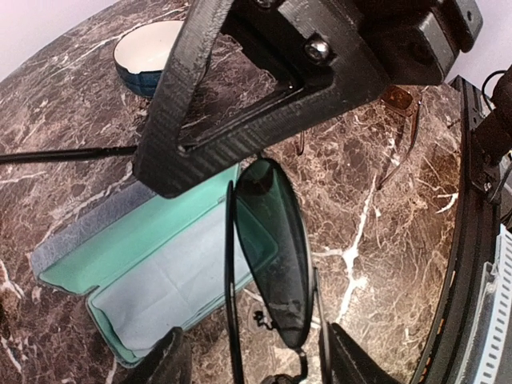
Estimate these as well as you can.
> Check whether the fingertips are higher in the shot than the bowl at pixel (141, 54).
no
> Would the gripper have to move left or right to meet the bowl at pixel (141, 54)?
left
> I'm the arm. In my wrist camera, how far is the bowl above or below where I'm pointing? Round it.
5 inches up
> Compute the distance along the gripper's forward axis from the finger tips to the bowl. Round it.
9 inches
